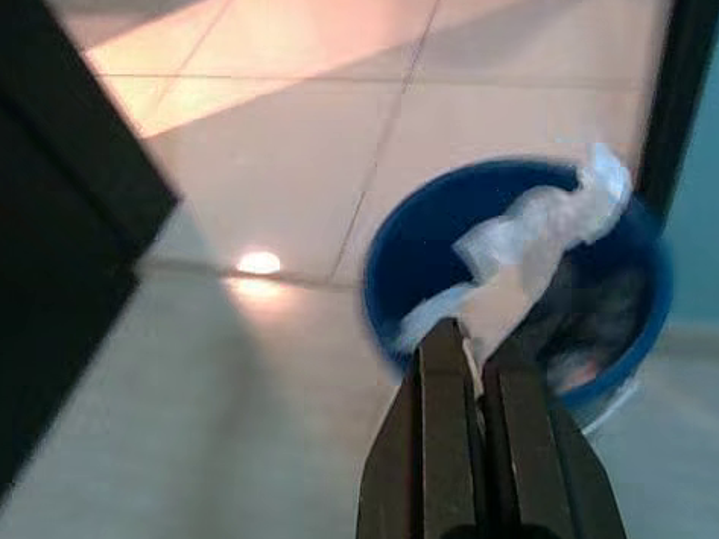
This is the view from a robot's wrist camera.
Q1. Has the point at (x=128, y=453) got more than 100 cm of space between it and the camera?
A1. No

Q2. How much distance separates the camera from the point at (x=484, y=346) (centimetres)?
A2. ~9.4 cm

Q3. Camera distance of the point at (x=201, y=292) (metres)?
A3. ~0.988 m

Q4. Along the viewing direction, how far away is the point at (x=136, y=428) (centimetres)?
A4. ~87.6 cm

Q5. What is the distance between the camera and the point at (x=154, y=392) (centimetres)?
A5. ~90.0 cm

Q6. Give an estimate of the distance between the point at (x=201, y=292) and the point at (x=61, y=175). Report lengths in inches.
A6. ~10.2 in

